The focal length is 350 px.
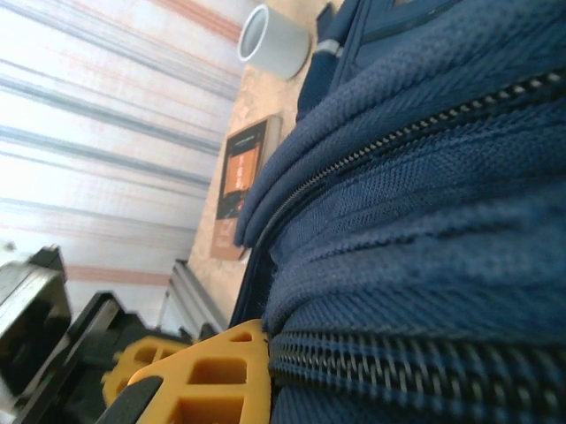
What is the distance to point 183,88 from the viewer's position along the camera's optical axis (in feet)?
2.159

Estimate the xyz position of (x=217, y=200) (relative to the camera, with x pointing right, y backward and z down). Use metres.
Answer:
(-0.123, -0.632, -0.020)

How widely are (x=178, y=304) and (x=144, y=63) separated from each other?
0.461 meters

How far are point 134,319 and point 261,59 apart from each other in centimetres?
35.4

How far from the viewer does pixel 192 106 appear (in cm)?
67.6

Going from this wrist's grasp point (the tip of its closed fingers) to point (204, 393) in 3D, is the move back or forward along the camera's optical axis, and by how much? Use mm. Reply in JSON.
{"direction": "back", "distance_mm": 35}

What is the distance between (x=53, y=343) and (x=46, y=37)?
56.3 centimetres

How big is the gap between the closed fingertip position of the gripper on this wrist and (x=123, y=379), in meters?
0.116

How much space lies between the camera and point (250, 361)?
70 millimetres

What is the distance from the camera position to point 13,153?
21.84 inches

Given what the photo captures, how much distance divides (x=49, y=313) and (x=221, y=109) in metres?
0.612

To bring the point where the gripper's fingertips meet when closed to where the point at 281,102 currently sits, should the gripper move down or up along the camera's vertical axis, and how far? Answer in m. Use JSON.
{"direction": "up", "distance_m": 0.196}

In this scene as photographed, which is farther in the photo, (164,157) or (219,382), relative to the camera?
(164,157)

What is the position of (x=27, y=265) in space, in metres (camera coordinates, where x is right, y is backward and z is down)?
(-0.111, -0.148, 0.024)

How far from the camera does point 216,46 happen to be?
26.20 inches

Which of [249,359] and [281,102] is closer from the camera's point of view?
[249,359]

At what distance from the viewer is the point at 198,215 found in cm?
74.8

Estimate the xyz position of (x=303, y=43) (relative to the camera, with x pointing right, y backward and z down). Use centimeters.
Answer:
(2.6, -46.1, -22.5)

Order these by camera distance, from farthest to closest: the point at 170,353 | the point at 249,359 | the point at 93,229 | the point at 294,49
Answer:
the point at 93,229
the point at 294,49
the point at 170,353
the point at 249,359

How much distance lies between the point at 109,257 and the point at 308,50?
0.534m

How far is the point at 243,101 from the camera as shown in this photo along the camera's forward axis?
2.017 feet

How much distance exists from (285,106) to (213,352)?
18.20 inches

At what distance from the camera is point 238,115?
0.622m

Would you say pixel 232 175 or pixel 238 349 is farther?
pixel 232 175

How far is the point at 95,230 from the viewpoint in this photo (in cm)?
65.2

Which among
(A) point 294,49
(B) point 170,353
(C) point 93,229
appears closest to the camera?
(B) point 170,353

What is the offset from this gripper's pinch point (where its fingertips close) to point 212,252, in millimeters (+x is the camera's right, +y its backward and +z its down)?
(-120, -481, 33)
